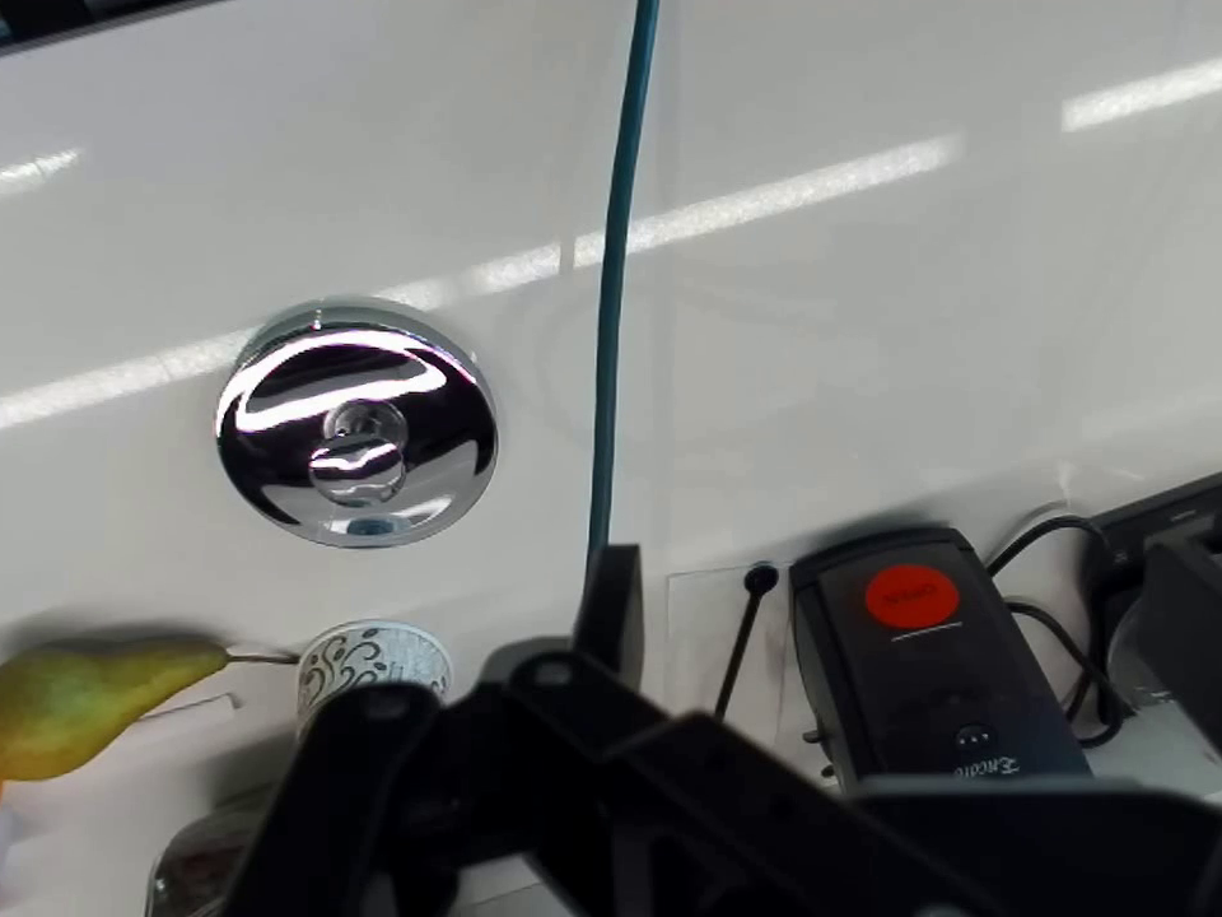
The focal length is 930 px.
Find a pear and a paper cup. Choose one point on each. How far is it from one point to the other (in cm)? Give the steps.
Pear: pixel (61, 698), depth ≈ 45.5 cm
Paper cup: pixel (362, 653), depth ≈ 50.9 cm
Difference across the image ≈ 12.5 cm
Depth difference = 50.9 − 45.5 = 5.4 cm
Total distance = √(difference across the image² + depth difference²) = √(12.5² + 5.4²) = 13.6 cm
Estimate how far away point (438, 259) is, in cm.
43.0
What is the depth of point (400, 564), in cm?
51.5
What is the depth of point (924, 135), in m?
0.452
